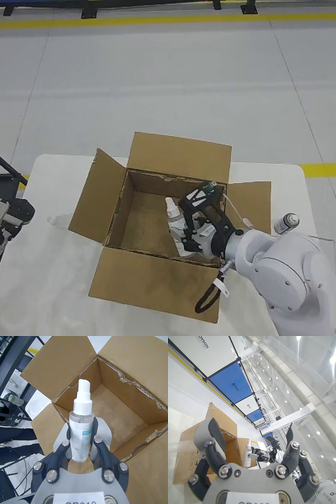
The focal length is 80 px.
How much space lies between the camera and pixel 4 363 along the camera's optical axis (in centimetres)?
54.8

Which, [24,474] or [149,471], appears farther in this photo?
[24,474]

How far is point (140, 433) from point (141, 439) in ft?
0.231

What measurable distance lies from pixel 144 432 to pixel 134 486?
0.178 meters

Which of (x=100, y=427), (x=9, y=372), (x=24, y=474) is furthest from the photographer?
(x=24, y=474)

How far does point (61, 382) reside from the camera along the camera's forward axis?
27.0 centimetres

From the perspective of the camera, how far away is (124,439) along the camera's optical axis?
0.332 m

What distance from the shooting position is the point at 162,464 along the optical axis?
6.03 inches

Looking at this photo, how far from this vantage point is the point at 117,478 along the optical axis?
64 millimetres

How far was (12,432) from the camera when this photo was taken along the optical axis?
0.746 meters

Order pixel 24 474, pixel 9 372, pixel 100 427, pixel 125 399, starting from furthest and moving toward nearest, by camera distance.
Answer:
1. pixel 24 474
2. pixel 9 372
3. pixel 125 399
4. pixel 100 427

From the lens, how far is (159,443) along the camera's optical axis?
0.169 m

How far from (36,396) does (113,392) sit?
532 mm

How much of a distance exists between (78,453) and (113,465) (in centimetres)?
6.0

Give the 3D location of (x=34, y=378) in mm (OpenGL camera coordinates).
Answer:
(-155, 129, -232)

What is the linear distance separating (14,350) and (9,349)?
0.110 metres

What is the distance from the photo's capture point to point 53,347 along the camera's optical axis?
0.203 meters

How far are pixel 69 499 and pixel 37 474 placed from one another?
0.110 feet

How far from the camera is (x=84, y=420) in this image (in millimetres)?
96

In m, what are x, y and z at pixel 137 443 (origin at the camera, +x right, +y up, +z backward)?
(0.159, -0.071, -0.224)

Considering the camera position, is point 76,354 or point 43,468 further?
point 76,354

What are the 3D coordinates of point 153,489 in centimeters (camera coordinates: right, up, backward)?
(14.7, -14.8, -14.7)

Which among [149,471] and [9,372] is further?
[9,372]
